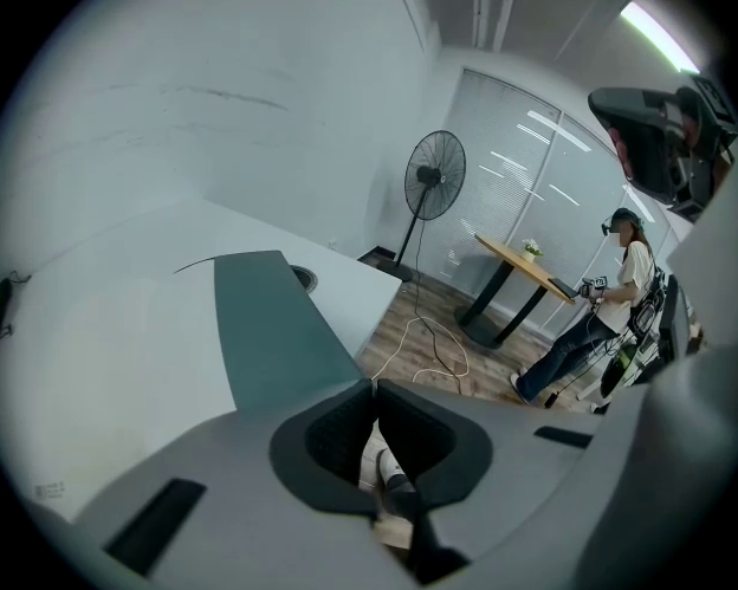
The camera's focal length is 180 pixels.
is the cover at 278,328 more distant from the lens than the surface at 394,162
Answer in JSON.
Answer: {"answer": false}
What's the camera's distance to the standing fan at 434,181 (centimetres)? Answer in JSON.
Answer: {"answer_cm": 135.0}
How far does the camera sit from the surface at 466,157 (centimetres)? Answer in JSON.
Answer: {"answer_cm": 138.8}
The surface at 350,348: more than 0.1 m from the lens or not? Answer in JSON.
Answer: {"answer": true}
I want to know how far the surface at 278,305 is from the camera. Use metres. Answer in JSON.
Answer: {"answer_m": 0.135}
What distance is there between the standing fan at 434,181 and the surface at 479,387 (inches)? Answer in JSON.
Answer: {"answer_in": 67.7}
